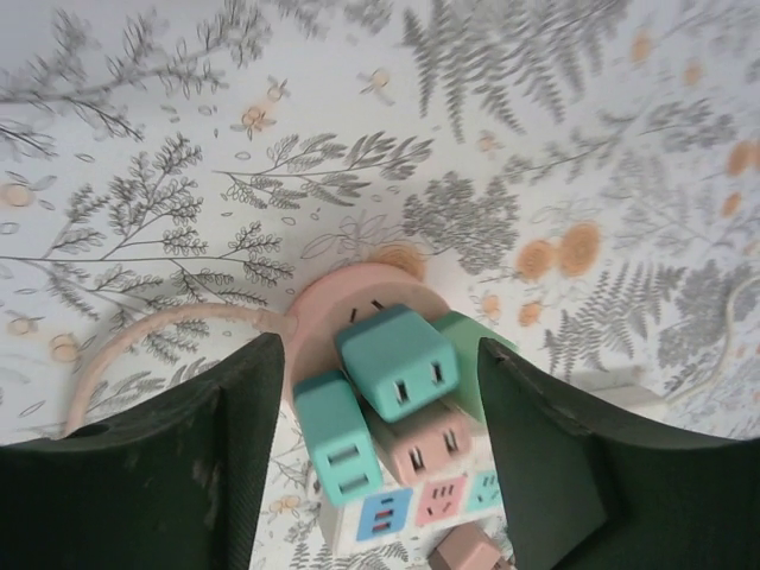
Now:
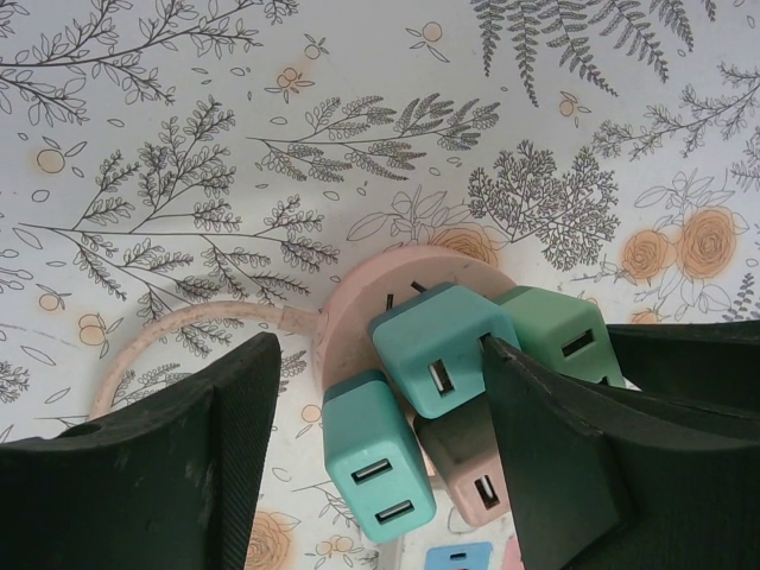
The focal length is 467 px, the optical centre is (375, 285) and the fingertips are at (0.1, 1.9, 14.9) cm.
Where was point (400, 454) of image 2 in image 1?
[366, 441]
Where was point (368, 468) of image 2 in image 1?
[340, 452]
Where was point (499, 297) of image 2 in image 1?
[438, 319]
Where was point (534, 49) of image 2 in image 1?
[464, 94]
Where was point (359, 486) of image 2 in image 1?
[332, 466]
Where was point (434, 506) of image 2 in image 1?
[381, 477]
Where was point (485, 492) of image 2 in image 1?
[414, 459]
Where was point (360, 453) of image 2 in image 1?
[337, 441]
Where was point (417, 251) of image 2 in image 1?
[371, 272]
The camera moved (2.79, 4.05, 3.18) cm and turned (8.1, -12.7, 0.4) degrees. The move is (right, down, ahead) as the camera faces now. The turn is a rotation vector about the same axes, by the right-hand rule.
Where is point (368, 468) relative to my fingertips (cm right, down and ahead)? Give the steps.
In image 1: (340, 452)
Lens distortion: small
With the camera's turn undone = (340, 452) rotated by (-8.1, 12.7, -0.4) degrees = (447, 533)
Shift in x = 447 - 368 = 79 px
Pixels from centre = 447 - 375 = 72 px
Depth = (focal length × move right - pixels from centre × move ahead) / shift = (467 × 2.79 - 72 × 3.18) / 79 = (1302.93 - 228.96) / 79 = 1073.97 / 79 = 13.6 cm
Right of the camera = (x - centre x) × depth / focal length = (368 - 375) × 13.6 / 467 = -0.2 cm
Down from the camera = (y - centre y) × depth / focal length = (468 - 285) × 13.6 / 467 = 5.3 cm
Offset = (right, down, depth) - fingertips = (-0.2, 5.3, 13.6) - (0.1, 1.9, 14.9) = (-0.3, 3.4, -1.3) cm
Would the fingertips close on that exact spot? maybe
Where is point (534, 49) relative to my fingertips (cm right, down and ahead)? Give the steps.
In image 1: (464, 94)
Lens distortion: small
With the camera's turn undone = (464, 94) rotated by (-8.1, 12.7, -0.4) degrees = (570, 156)
Shift in y = 156 - 49 = 107 px
Pixels from centre = 156 - 285 = -129 px
Depth = (focal length × move down - pixels from centre × move ahead) / shift = (467 × 4.05 - (-129) × 3.18) / 107 = (1891.35 - (-410.22)) / 107 = 2301.57 / 107 = 21.5 cm
Right of the camera ≈ 7.4 cm
Down from the camera ≈ -11.0 cm
Offset = (right, down, depth) - fingertips = (7.4, -11.0, 21.5) - (0.1, 1.9, 14.9) = (7.3, -12.9, 6.6) cm
Would the fingertips close on that exact spot? no
